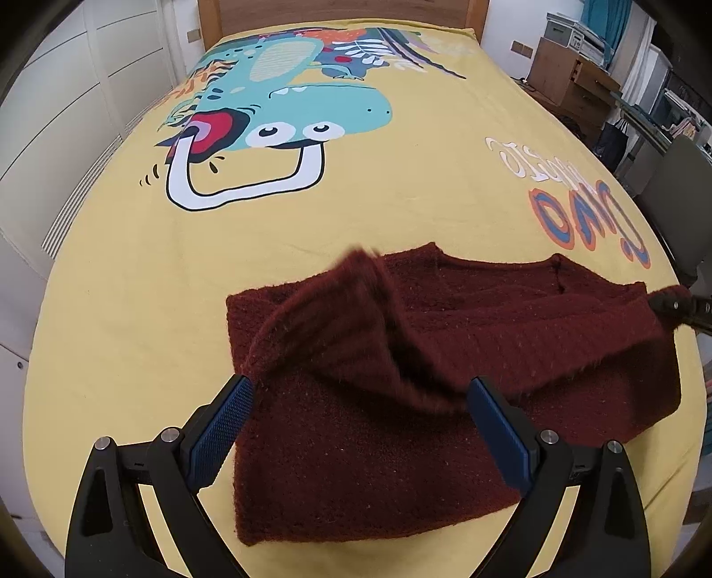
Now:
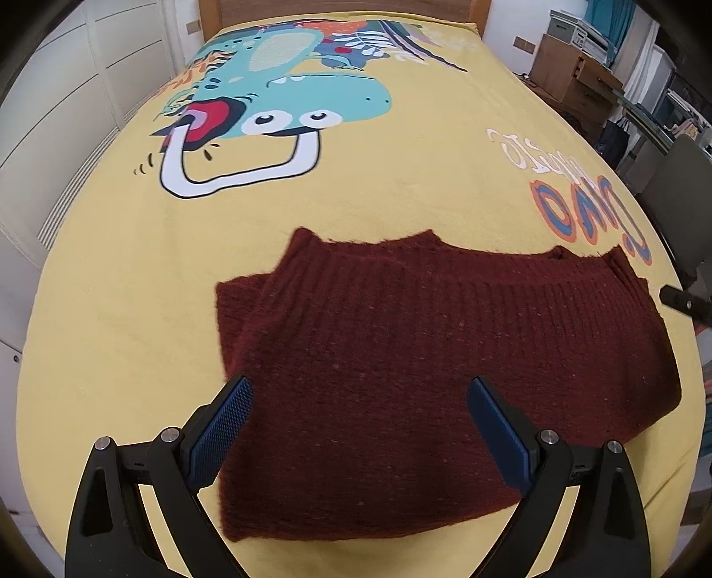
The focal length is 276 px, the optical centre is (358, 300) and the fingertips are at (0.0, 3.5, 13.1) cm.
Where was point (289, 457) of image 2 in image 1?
[299, 466]
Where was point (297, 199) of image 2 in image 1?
[301, 213]
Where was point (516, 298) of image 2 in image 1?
[516, 305]
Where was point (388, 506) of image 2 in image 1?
[393, 508]
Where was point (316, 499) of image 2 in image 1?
[326, 504]
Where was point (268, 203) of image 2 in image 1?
[273, 217]
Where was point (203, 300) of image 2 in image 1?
[210, 311]
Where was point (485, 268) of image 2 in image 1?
[486, 278]
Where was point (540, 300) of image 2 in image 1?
[539, 306]
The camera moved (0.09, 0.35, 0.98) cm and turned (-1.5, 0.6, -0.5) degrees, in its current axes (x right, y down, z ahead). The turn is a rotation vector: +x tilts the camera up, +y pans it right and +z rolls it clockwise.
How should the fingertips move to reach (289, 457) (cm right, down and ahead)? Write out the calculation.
Match in image 1: (299, 466)
Lens distortion: too large to triangulate
Depth by eye ≈ 14.6 cm
Right of the camera ≈ -4.3 cm
Down from the camera ≈ 9.7 cm
Offset = (right, down, depth) - fingertips = (-4.3, 9.7, 14.6) - (0.0, 3.5, 13.1) = (-4.3, 6.2, 1.5) cm
Between the fingers? no
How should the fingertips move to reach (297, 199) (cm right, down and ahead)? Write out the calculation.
Match in image 1: (301, 213)
Lens distortion: small
With the camera's turn undone = (301, 213) rotated by (1.5, -0.6, 0.5) degrees = (298, 204)
Disparity in y = 204 - 199 = 5 px, too small to triangulate
Depth by eye ≈ 27.3 cm
Right of the camera ≈ -6.5 cm
Down from the camera ≈ -10.7 cm
Offset = (right, down, depth) - fingertips = (-6.5, -10.7, 27.3) - (0.0, 3.5, 13.1) = (-6.5, -14.2, 14.2) cm
Between the fingers? no
